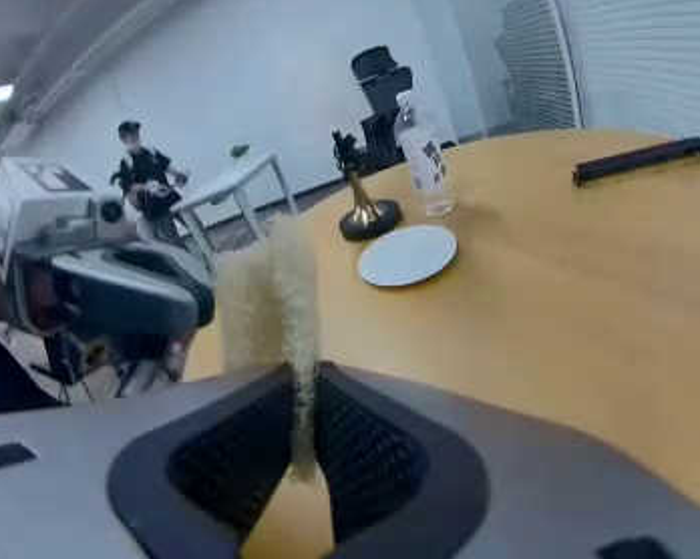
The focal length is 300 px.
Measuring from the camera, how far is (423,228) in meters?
0.53

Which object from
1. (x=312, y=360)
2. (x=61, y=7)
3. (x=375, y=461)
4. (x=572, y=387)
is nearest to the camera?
(x=375, y=461)

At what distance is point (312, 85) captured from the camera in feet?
9.05

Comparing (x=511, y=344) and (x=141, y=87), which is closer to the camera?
(x=511, y=344)

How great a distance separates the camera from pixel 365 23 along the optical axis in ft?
7.79

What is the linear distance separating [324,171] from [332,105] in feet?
2.43

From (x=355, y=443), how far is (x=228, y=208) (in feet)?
12.63

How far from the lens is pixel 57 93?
2.63 metres

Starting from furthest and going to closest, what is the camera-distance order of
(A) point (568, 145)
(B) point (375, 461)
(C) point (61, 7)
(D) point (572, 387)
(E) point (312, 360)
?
(C) point (61, 7) > (A) point (568, 145) > (D) point (572, 387) > (E) point (312, 360) > (B) point (375, 461)

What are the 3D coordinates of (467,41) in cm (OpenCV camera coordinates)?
(75.6, -138.0, 143.4)

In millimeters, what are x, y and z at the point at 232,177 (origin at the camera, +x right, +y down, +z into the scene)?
(-843, -714, 1986)

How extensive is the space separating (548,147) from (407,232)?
431mm

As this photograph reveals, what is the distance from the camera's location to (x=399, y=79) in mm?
1845

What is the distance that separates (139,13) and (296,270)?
4.08 metres

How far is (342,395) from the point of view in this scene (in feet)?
0.32

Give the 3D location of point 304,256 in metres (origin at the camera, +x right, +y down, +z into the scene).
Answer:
(-0.018, -0.009, 0.119)

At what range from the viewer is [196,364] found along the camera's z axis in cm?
46.3

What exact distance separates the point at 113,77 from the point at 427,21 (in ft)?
12.87

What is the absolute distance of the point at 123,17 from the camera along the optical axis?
6.613 ft

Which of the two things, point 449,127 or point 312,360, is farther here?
point 449,127

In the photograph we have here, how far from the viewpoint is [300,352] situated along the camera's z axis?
11.2cm

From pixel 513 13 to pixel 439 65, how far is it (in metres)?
1.86

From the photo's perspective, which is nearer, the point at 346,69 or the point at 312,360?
the point at 312,360
